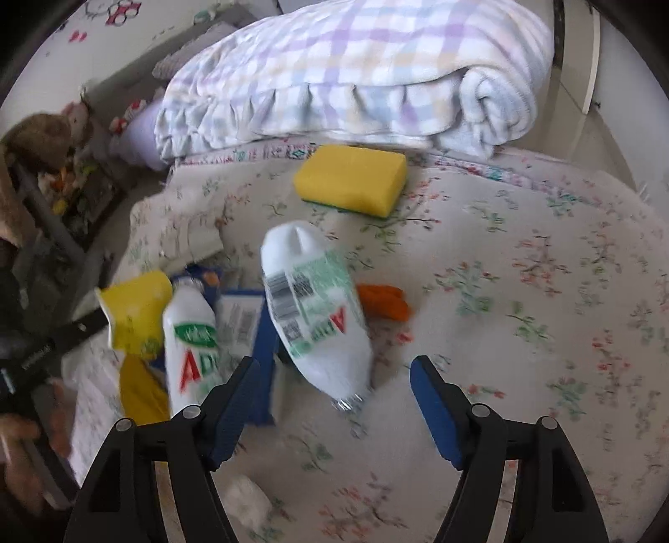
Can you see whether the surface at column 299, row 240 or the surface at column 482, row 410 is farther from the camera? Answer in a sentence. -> Of the pair the surface at column 299, row 240 and the surface at column 482, row 410, the one farther out is the surface at column 299, row 240.
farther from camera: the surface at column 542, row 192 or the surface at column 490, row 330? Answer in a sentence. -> Between the surface at column 490, row 330 and the surface at column 542, row 192, the one that lies farther from the camera is the surface at column 542, row 192.
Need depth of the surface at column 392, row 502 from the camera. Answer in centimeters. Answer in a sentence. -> The distance from the camera to the surface at column 392, row 502 is 11.6 cm.
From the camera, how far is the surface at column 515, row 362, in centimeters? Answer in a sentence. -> The surface at column 515, row 362 is at a depth of 13.4 cm.
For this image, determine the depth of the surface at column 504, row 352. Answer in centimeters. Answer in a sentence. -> Measured from the camera, the surface at column 504, row 352 is 13.8 cm away.
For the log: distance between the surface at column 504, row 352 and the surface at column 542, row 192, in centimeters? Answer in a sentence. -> As the crow flies, the surface at column 504, row 352 to the surface at column 542, row 192 is 17.0 cm.
